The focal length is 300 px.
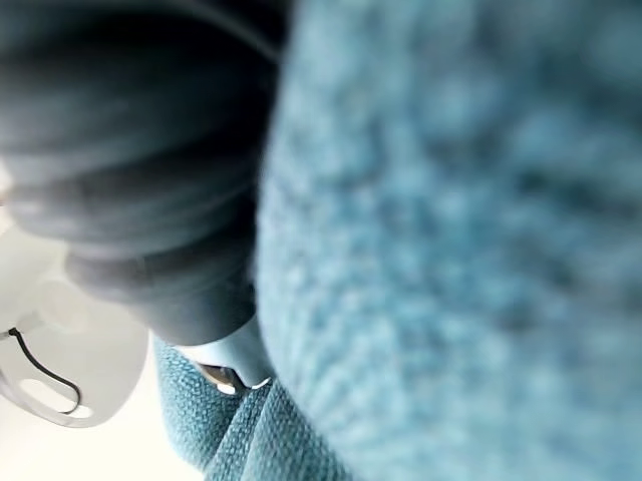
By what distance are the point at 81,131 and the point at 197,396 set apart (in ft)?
0.230

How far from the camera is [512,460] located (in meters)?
0.038

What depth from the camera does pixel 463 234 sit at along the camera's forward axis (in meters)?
0.039

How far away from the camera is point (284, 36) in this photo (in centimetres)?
4.3

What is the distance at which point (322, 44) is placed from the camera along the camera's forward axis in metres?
0.042

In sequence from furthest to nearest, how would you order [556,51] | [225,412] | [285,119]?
[225,412] → [285,119] → [556,51]

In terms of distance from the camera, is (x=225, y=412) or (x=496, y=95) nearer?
(x=496, y=95)

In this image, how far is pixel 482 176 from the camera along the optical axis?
0.119 feet

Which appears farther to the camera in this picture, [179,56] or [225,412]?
[225,412]

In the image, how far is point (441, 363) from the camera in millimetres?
42

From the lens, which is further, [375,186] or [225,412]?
[225,412]

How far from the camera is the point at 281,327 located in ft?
0.207

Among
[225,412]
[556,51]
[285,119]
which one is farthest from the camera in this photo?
[225,412]

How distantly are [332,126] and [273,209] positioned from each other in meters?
0.021

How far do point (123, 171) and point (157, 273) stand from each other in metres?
0.024

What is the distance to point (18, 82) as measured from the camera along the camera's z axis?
3.9 cm

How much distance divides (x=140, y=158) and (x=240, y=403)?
6.4 cm

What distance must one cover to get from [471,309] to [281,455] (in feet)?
0.167

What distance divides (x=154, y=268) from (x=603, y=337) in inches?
2.84

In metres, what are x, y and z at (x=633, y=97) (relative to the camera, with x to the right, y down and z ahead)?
(0.032, -0.015, 0.029)

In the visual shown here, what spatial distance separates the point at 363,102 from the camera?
4.3 cm

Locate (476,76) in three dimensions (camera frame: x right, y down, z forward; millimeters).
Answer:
(19, -21, 36)

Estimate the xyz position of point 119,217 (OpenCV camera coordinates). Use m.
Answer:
(-0.034, -0.006, 0.053)
